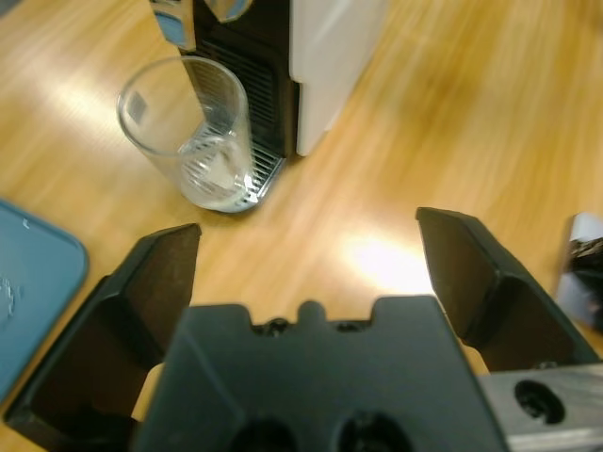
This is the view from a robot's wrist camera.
1. What's the camera depth reading for the surface at x=240, y=141?
~0.185 m.
2. What's the camera depth reading for the surface at x=89, y=105?
~0.282 m.
3. What's the camera depth reading for the surface at x=525, y=313?
~0.070 m.
4. What's the camera depth reading for the surface at x=388, y=169?
~0.288 m.
5. What's the camera depth reading for the surface at x=101, y=120?
~0.278 m.
6. What's the camera depth reading for the surface at x=540, y=117?
~0.323 m.
7. How far is the surface at x=90, y=60 from where the picture was taken?
~0.298 m.
